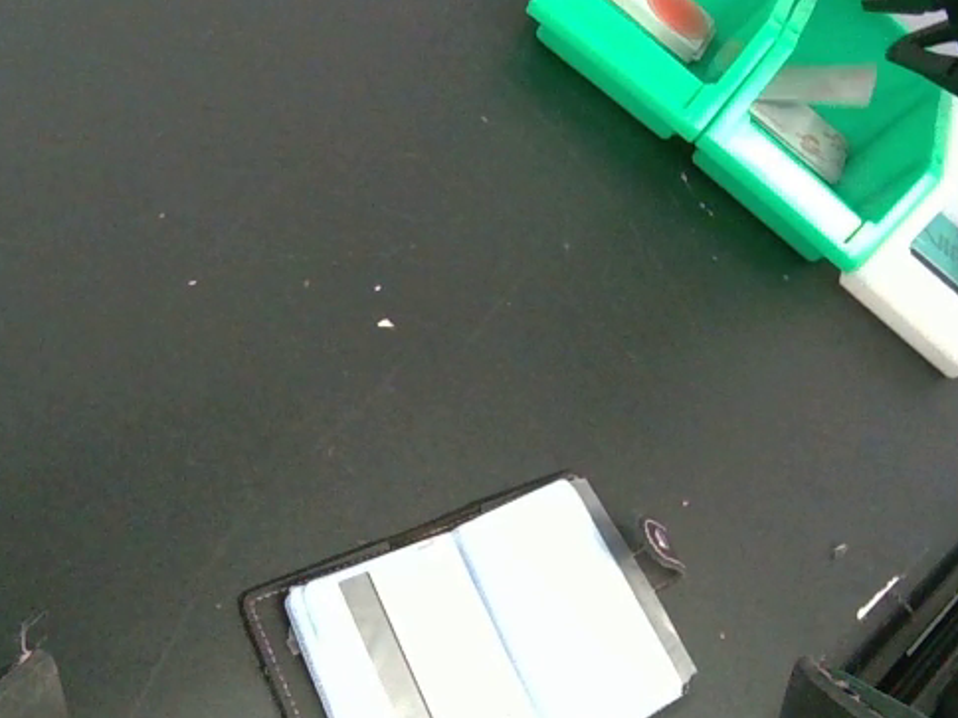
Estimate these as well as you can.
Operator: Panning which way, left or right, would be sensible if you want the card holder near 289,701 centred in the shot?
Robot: left
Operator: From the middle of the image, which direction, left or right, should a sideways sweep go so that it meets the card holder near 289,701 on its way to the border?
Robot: left
